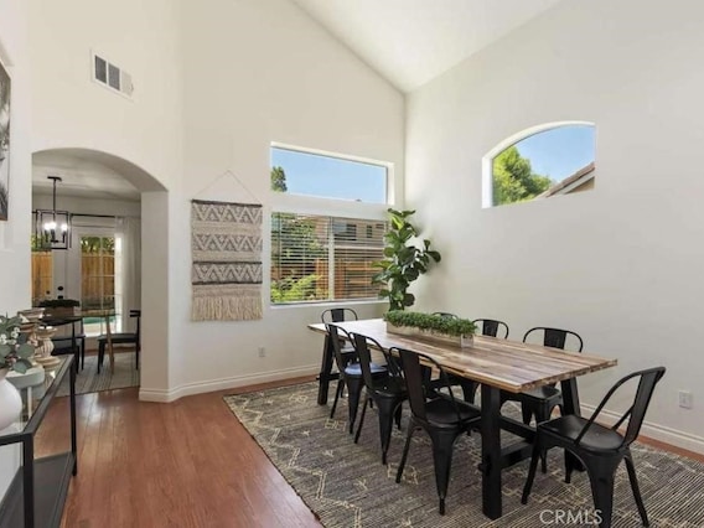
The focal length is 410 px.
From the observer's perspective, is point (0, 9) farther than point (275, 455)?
No

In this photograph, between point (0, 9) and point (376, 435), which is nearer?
point (0, 9)

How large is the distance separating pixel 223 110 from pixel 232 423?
3250mm

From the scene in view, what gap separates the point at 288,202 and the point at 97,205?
12.6 ft

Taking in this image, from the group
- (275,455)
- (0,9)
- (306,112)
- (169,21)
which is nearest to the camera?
(0,9)

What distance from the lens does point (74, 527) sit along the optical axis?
7.24 feet

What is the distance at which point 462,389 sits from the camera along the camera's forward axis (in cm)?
369

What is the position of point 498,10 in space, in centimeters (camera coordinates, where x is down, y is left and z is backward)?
(-259, -151, -414)

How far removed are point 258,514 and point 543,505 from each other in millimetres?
1624

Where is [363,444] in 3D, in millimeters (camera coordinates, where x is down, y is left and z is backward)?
(1386, -93, -3139)

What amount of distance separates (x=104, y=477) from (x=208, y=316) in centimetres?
195

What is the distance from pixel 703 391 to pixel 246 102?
16.5 ft

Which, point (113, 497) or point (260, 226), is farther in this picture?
point (260, 226)

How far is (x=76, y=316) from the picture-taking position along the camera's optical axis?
5161 mm

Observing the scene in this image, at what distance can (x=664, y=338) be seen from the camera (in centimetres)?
315

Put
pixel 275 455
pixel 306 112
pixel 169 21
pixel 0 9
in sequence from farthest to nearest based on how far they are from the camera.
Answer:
pixel 306 112
pixel 169 21
pixel 275 455
pixel 0 9

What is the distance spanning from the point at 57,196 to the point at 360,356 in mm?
6164

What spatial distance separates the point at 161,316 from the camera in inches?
166

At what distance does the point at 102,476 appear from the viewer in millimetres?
2716

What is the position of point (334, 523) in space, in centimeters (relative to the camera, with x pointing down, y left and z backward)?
(139, 9, -219)

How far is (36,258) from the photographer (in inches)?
249

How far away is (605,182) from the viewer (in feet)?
11.5

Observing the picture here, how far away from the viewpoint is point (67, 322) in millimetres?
4997
